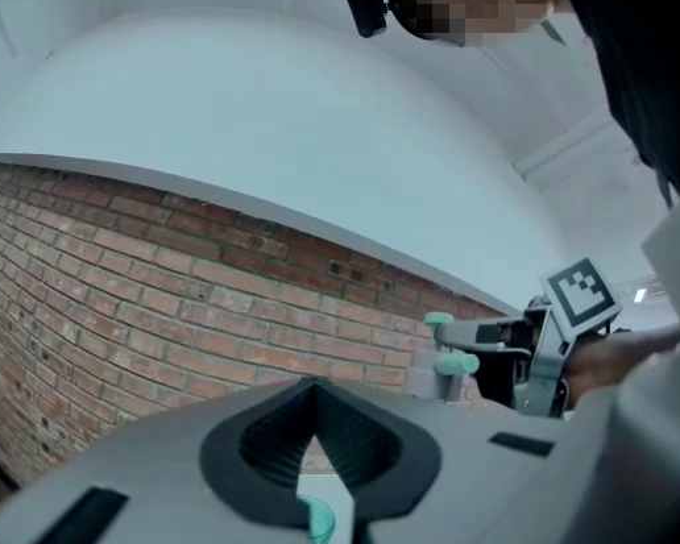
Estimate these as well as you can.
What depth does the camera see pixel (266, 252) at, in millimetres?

About 531 mm from the camera.

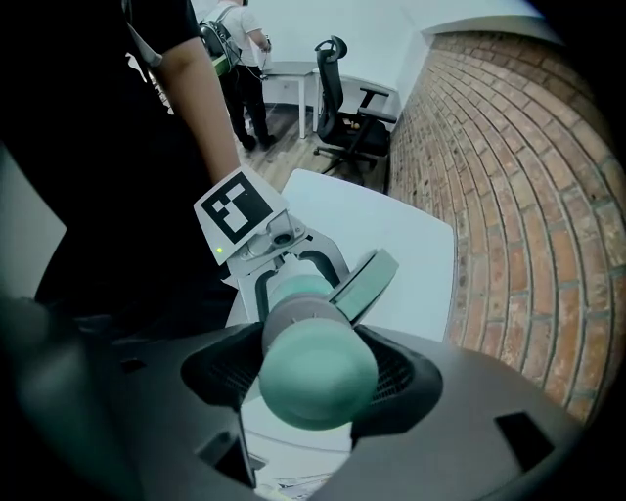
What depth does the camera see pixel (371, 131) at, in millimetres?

About 933 mm from the camera.

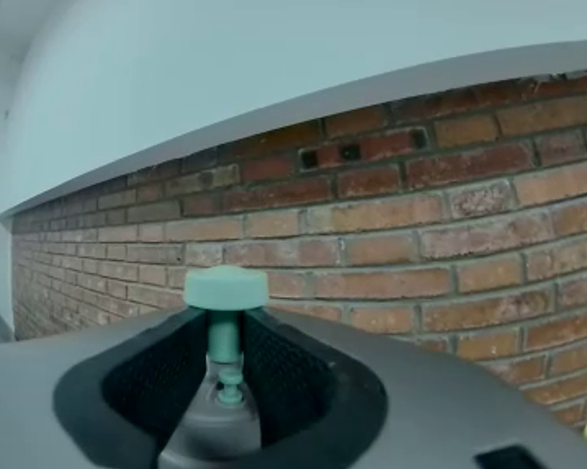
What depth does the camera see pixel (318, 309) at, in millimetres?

About 458 mm from the camera.

